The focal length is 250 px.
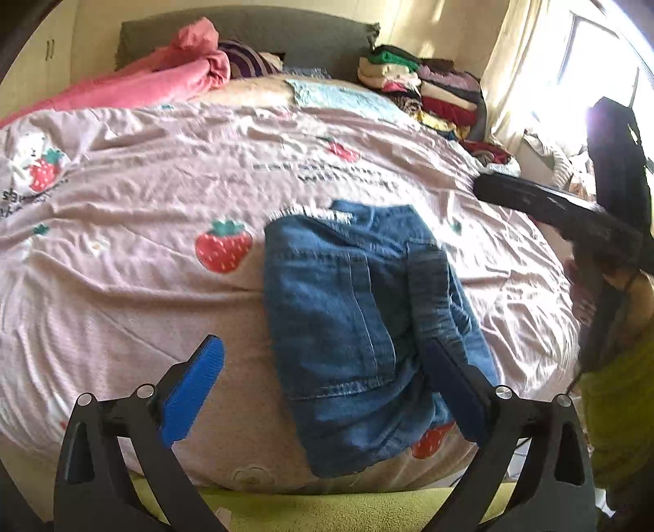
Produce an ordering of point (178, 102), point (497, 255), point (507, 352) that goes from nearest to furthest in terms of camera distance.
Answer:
1. point (507, 352)
2. point (497, 255)
3. point (178, 102)

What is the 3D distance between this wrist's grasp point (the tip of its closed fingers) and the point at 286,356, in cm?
3.1

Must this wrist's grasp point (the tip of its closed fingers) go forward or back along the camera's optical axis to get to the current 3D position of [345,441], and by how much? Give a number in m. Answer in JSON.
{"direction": "back", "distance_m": 0.020}

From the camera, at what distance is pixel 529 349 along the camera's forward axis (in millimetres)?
218

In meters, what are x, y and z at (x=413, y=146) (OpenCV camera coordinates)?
(0.230, -0.317, 0.562)

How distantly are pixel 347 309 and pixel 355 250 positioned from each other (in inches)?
1.95

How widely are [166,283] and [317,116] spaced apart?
1.947 feet

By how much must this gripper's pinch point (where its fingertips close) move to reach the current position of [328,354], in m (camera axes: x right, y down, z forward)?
(0.003, 0.014, 0.009)

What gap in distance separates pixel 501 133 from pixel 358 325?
197.6 cm

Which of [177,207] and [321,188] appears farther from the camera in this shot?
[321,188]

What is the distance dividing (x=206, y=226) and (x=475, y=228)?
373 mm

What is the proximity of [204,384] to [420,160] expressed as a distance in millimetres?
518

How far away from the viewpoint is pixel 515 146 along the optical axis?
1.28 meters

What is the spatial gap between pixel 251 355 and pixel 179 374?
0.09 meters

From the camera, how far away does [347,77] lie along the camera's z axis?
1.59 metres

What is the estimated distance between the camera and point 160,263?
0.19 metres

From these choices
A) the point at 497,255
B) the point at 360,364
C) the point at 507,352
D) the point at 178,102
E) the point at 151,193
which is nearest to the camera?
the point at 360,364

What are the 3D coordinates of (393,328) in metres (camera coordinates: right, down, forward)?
(0.046, 0.039, 0.159)

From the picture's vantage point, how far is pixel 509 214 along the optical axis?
1.368ft

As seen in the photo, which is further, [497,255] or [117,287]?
[497,255]

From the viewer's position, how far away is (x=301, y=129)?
1.430 ft

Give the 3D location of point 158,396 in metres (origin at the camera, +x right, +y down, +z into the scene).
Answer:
(-0.055, 0.042, 0.062)

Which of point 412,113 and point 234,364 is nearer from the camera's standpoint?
point 234,364

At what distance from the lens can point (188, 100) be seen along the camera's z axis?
0.61 m

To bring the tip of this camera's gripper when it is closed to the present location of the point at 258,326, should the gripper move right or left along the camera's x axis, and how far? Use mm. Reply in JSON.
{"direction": "left", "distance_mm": 48}

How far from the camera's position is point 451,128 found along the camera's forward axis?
1.47 m

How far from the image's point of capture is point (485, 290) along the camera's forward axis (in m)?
0.26
